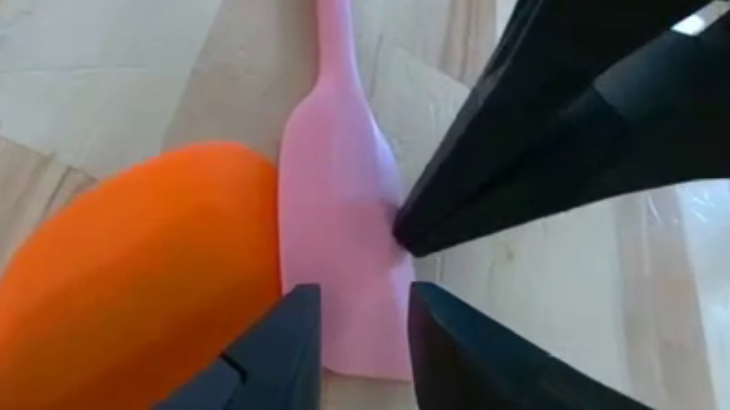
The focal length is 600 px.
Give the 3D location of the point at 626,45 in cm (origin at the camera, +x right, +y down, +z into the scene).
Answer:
(4.0, -2.5, 9.5)

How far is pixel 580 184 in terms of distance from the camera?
113mm

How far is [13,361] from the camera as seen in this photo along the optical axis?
0.272ft

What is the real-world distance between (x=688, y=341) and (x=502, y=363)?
14.6 cm

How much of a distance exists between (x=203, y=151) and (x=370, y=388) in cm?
5.8

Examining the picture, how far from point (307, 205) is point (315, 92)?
30mm

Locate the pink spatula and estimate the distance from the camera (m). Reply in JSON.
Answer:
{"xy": [337, 219], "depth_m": 0.125}

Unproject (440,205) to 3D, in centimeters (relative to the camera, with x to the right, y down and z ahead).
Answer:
(1.5, 0.0, 12.5)

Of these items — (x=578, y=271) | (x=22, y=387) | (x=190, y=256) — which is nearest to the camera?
(x=22, y=387)

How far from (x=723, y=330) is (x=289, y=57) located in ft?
0.551

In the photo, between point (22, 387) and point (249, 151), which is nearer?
point (22, 387)

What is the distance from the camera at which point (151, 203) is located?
0.105 metres

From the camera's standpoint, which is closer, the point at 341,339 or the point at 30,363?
the point at 30,363

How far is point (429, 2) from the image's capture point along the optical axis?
7.20 inches

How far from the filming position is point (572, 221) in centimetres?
18.1

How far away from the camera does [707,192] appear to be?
238 mm

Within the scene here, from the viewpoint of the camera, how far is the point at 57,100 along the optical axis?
105 millimetres

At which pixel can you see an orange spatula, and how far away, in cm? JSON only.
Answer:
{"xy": [116, 302], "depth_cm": 9.4}

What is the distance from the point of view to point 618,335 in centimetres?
17.3
